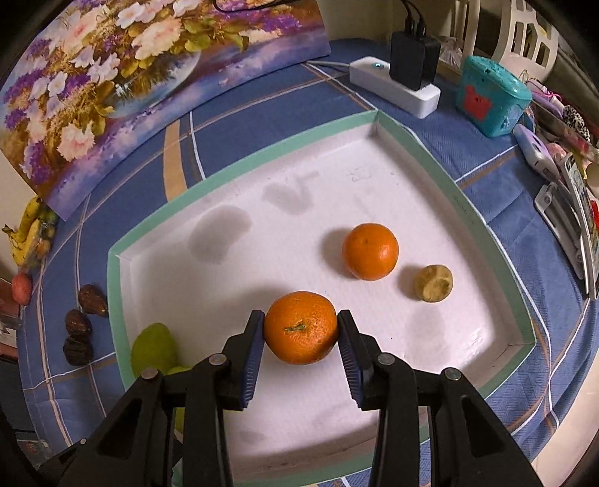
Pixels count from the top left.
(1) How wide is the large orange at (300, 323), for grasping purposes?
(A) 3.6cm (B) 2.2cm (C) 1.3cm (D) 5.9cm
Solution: A
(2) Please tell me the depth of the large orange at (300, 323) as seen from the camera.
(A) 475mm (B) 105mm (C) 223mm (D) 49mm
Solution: B
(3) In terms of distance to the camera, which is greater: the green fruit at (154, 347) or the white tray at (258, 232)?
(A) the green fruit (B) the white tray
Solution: B
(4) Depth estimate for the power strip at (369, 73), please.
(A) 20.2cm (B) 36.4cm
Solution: A
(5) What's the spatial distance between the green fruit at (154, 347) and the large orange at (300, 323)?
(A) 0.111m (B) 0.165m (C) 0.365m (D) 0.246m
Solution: A
